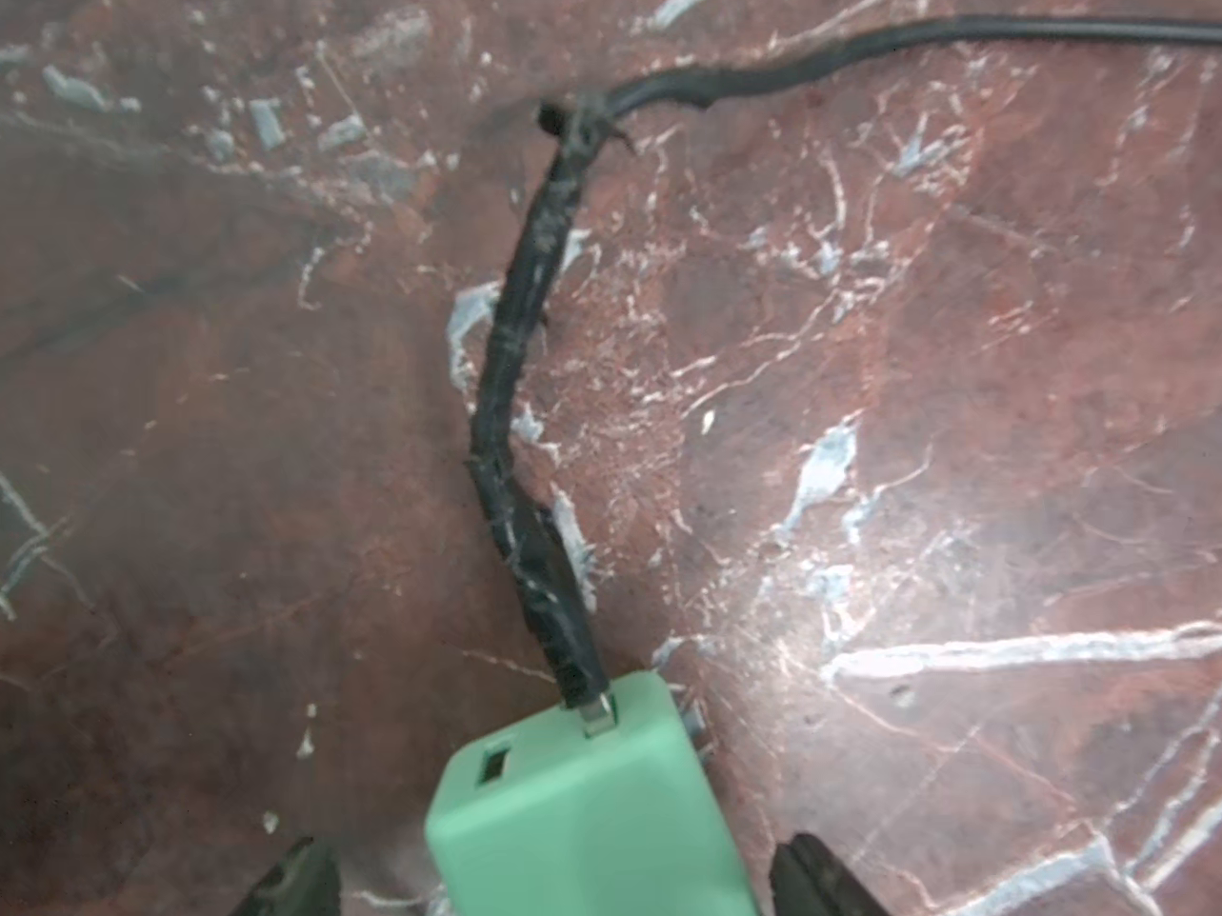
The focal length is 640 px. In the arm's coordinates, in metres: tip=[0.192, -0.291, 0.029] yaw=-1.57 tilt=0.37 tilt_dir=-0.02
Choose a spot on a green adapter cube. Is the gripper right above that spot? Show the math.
Green adapter cube: at (596, 869)
Spot straight below the gripper: (553, 860)
Error right in the image ≈ 0.006 m
Error up in the image ≈ 0.002 m
Image right, in the arm's axes = (cos(yaw), sin(yaw)) = (cos(-1.57), sin(-1.57)) = (0.001, -1.000)
Image up, in the arm's axes = (-sin(yaw), cos(yaw)) = (1.000, 0.001)
Move = error right * image right + error up * image up = 0.006 * (0.001, -1.000) + 0.002 * (1.000, 0.001) = (0.002, -0.006) m
Target = tip + move = (0.192, -0.291) + (0.002, -0.006) = (0.194, -0.297) m
Distance to move = sqrt(0.002^2 + (-0.006)^2) = 0.006 m
Lined up (within 0.02 m)? 0.006 < 0.02, so yes
